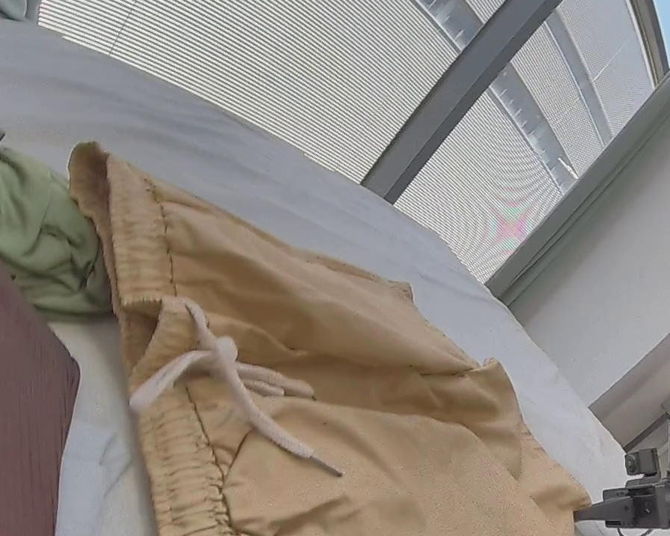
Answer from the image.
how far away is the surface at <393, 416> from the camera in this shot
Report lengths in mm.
It's 264 mm away.
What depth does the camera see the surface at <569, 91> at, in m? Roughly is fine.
It's about 1.64 m away.
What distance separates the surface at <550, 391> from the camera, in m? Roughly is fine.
I'd estimate 0.76 m.
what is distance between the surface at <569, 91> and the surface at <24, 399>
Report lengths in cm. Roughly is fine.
Around 214 cm, point to point.
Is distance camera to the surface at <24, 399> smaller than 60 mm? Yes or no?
No
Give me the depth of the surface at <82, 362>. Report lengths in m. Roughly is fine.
It's about 0.17 m away.
